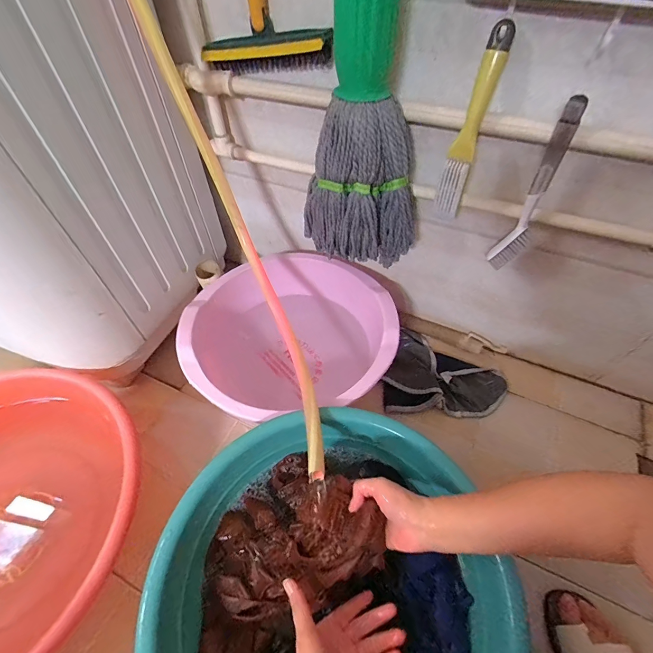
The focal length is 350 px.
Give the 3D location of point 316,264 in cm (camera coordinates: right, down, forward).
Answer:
(-2.2, -13.3, 74.3)

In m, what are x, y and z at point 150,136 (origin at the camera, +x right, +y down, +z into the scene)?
(-0.283, -0.307, 0.559)

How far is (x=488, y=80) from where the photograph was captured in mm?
422

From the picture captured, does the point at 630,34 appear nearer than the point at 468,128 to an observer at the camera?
Yes

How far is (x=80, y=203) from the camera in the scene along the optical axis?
484 mm

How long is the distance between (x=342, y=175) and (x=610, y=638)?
2.515 feet

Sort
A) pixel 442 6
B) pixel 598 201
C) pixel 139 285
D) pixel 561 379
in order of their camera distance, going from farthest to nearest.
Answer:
pixel 561 379 > pixel 139 285 > pixel 598 201 > pixel 442 6

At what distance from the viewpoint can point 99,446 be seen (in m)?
0.636

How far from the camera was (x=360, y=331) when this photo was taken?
80.2cm

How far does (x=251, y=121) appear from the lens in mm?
642

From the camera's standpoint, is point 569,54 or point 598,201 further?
point 598,201

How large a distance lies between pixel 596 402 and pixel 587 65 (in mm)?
641

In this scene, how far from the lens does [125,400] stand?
74.8 cm

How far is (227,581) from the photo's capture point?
46.2 cm

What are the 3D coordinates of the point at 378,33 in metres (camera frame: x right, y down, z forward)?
(0.057, -0.325, 0.385)

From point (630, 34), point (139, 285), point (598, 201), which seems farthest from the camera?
point (139, 285)

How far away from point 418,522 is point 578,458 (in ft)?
1.580

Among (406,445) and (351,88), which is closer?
(351,88)

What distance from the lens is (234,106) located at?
63.4 cm

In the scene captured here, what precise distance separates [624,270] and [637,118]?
227mm

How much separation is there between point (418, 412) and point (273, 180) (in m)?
0.572

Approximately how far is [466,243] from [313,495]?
48.8cm

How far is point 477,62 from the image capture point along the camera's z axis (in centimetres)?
42.1
